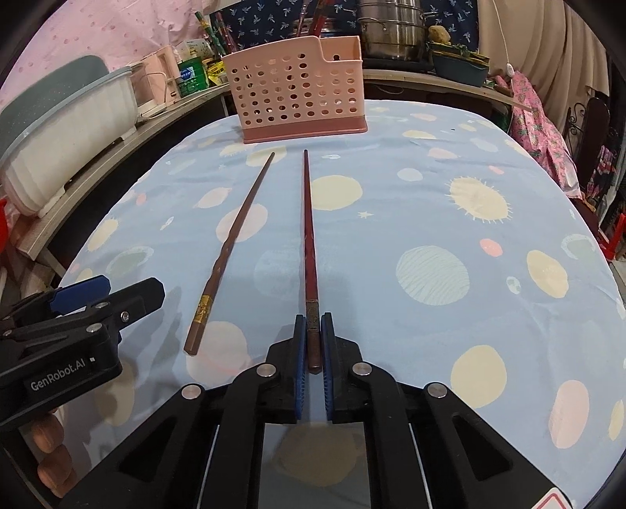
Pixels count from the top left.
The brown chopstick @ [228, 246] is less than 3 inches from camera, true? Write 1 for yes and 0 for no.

0

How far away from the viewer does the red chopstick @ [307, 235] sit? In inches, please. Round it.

7 inches.

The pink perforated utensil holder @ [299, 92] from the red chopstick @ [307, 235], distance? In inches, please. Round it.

9 inches.

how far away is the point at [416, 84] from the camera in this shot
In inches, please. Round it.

23 inches.

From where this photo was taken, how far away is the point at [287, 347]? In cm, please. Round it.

9 centimetres.

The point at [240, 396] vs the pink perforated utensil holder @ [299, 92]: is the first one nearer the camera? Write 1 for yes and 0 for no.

1

